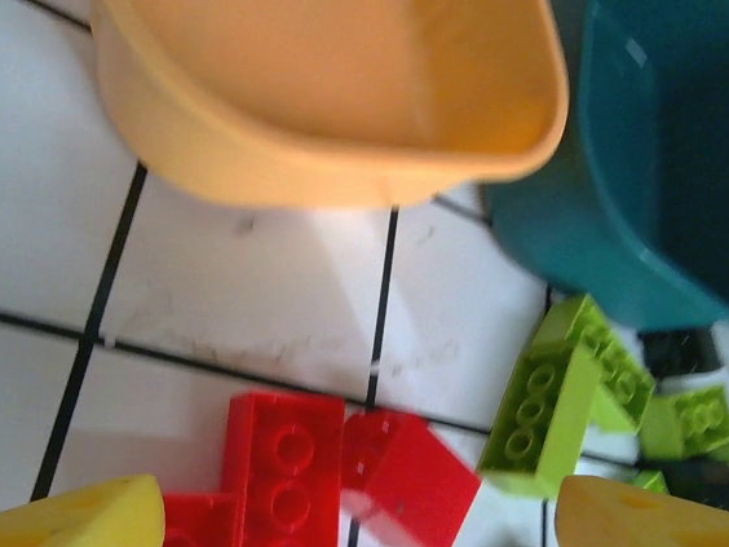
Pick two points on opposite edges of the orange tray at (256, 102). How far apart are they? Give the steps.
Real span ≈ 15.7 cm
Opposite edges: (105, 103), (568, 103)
Apparent span = 568 - 105 = 463 px
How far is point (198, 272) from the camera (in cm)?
17.0
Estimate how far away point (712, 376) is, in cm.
33.5
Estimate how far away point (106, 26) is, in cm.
12.3
